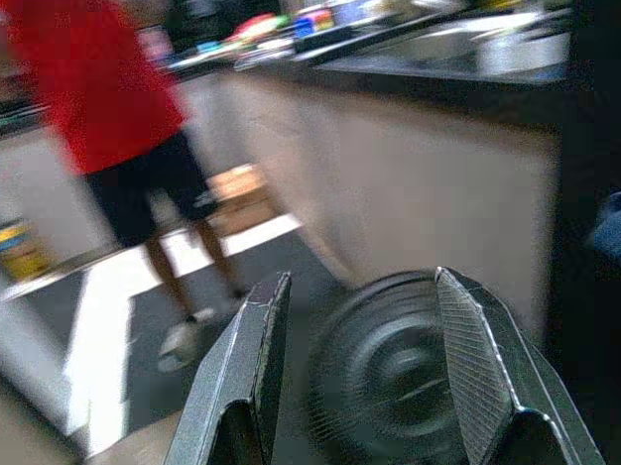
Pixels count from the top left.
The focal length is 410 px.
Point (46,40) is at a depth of 0.880 meters.
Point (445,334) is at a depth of 0.095 meters.
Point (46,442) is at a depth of 0.950 meters.
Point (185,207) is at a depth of 1.136 meters.
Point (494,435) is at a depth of 0.068 meters.
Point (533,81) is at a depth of 0.456 meters.
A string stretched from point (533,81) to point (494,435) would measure 0.491 meters.
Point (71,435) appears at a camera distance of 1.004 meters.
